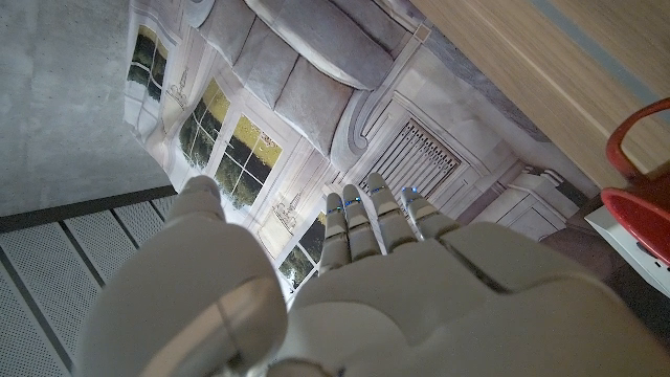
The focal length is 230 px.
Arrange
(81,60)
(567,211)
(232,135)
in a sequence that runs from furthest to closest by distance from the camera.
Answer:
1. (81,60)
2. (232,135)
3. (567,211)

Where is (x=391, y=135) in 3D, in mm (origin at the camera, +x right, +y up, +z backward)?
(133, 124, -522)

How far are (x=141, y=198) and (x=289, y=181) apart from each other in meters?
1.364

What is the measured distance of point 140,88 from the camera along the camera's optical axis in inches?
33.76

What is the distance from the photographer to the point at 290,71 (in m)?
0.574

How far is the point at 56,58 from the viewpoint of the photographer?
763 mm

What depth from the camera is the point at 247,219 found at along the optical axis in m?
0.748

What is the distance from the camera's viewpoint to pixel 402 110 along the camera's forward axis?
0.504 metres

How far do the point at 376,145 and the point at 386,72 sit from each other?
141 mm

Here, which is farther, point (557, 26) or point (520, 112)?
point (520, 112)

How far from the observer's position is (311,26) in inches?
21.06

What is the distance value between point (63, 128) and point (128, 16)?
51.1cm

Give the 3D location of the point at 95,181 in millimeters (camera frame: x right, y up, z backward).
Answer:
(-1254, 70, -1237)

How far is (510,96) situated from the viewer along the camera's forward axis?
41.6cm

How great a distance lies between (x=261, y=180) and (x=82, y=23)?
74.9 centimetres

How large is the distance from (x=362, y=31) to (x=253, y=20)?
0.312 m

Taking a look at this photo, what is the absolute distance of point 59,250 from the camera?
1.085 metres

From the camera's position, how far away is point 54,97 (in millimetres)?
843

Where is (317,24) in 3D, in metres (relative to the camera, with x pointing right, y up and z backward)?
(-0.032, 0.359, -0.530)

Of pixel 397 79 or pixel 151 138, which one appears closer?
pixel 397 79

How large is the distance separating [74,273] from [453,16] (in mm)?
1636

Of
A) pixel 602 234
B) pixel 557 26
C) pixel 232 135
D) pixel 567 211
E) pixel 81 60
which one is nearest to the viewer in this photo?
pixel 557 26

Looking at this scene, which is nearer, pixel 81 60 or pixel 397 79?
pixel 397 79
